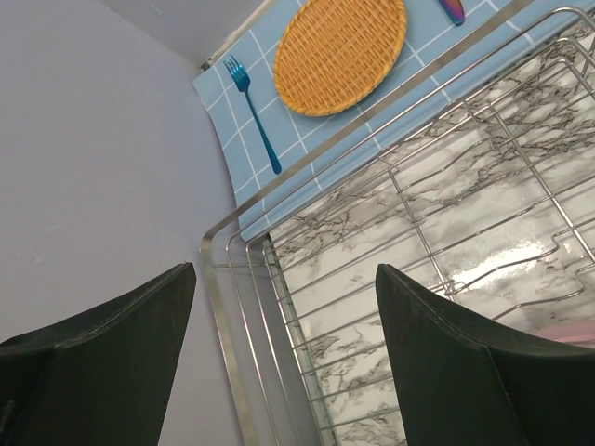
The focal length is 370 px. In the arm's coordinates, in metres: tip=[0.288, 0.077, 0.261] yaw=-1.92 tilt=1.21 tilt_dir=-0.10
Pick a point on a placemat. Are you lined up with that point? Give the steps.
Placemat: at (294, 134)
Spot straight below the gripper: (436, 302)
Gap right in the image: about -0.155 m
Gap up in the image: about 0.220 m
Image right, in the arm's axes = (cos(yaw), sin(yaw)) = (cos(-1.92), sin(-1.92)) = (-0.342, -0.940)
Image up, in the arm's axes = (-sin(yaw), cos(yaw)) = (0.940, -0.342)
Move = gap right * image right + gap up * image up = -0.155 * (-0.342, -0.940) + 0.220 * (0.940, -0.342) = (0.260, 0.070) m
New position = tip + move = (0.288, 0.077) + (0.260, 0.070) = (0.548, 0.147) m
Length of the move = sqrt(0.260^2 + 0.070^2) = 0.269 m
Lined up (within 0.02 m)? 0.269 >= 0.02, so no
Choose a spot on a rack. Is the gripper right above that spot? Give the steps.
Rack: at (476, 202)
Spot straight below the gripper: (436, 302)
Gap right in the image: about 0.047 m
Gap up in the image: about 0.091 m
Image right, in the arm's axes = (cos(yaw), sin(yaw)) = (cos(-1.92), sin(-1.92)) = (-0.342, -0.940)
Image up, in the arm's axes = (-sin(yaw), cos(yaw)) = (0.940, -0.342)
Move = gap right * image right + gap up * image up = 0.047 * (-0.342, -0.940) + 0.091 * (0.940, -0.342) = (0.069, -0.075) m
New position = tip + move = (0.288, 0.077) + (0.069, -0.075) = (0.357, 0.002) m
Length of the move = sqrt(0.069^2 + (-0.075)^2) = 0.102 m
Lined up (within 0.02 m)? 0.102 >= 0.02, so no
